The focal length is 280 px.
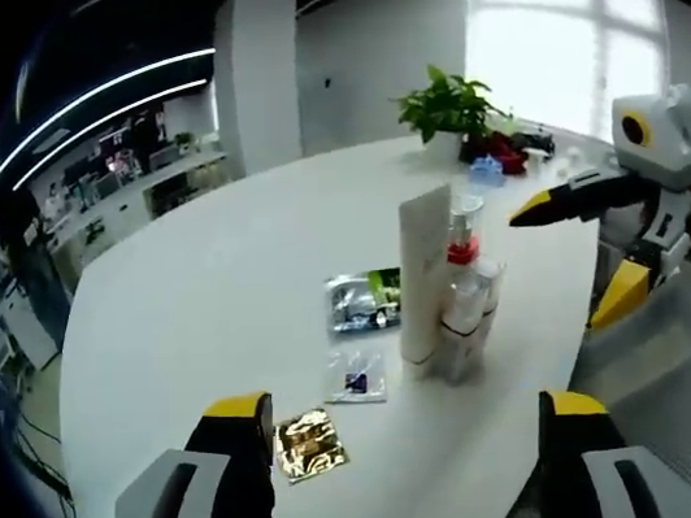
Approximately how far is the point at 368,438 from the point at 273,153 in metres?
2.837

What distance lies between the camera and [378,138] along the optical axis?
2.652 metres

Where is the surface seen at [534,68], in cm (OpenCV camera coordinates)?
(132.3, -152.7, 135.0)

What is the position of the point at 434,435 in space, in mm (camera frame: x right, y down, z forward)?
(73, 156, 198)

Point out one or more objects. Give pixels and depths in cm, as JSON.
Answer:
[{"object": "tabletop", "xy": [214, 283], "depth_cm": 44.2}]

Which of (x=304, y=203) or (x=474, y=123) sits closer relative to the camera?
(x=304, y=203)

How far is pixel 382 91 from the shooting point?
2351 mm

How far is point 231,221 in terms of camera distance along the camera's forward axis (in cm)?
66.6

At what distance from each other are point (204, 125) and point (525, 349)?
5.942 m

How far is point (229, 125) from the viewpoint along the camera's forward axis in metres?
2.318

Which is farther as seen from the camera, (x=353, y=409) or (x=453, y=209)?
(x=353, y=409)

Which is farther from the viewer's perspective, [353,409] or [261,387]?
[261,387]

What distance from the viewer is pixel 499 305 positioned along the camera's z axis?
31.6cm

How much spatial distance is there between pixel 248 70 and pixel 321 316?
263.6 centimetres

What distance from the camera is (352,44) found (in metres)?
2.285

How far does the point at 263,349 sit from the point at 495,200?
620 millimetres

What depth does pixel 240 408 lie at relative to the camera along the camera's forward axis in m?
0.090

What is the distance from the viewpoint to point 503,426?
18.7cm
